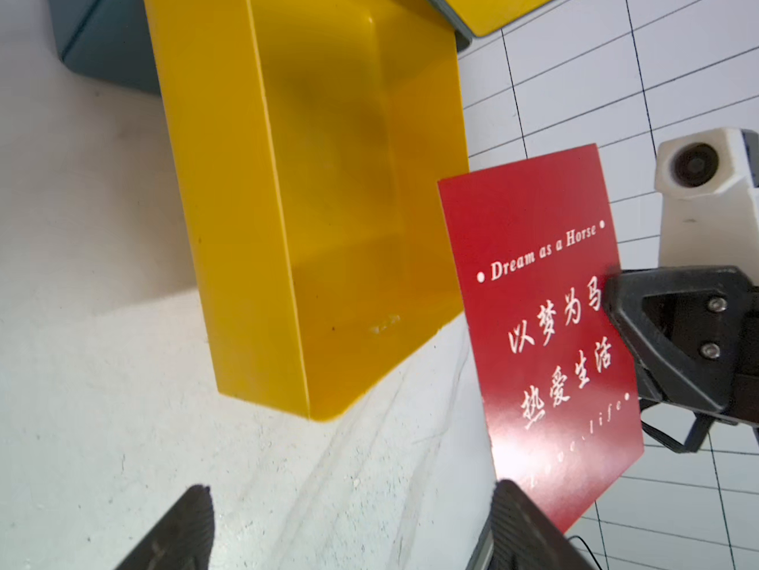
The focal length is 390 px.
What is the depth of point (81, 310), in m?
0.184
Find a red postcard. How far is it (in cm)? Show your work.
Position in the image: (528, 212)
Edges: (517, 162), (586, 508)
Size in pixels = √((586 - 517)² + (508 - 162)²) = 353 px
True size ≈ 13.4 cm
Distance = focal length × true size / size in pixels = 390 × 13.4 / 353 = 14.8 cm
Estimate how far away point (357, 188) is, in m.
0.258
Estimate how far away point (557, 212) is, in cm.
14.9
